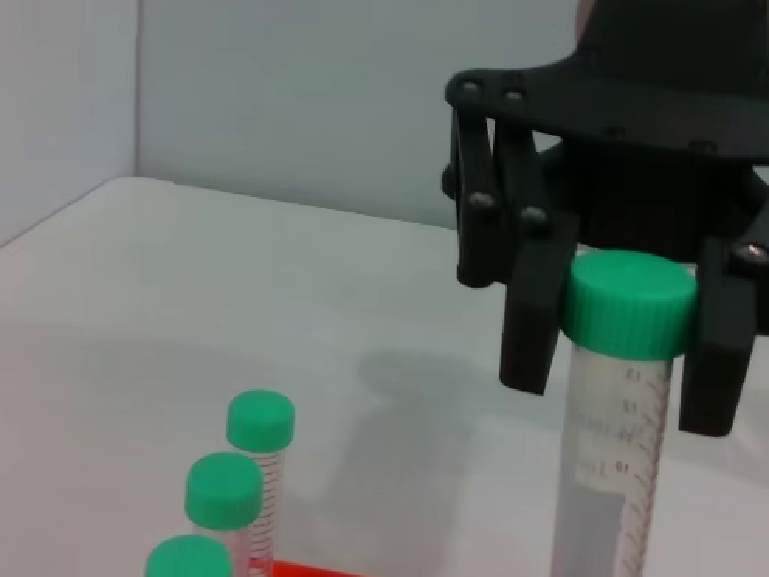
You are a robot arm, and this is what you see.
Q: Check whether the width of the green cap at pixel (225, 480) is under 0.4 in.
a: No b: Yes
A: a
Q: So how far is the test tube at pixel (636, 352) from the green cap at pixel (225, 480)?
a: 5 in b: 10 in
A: a
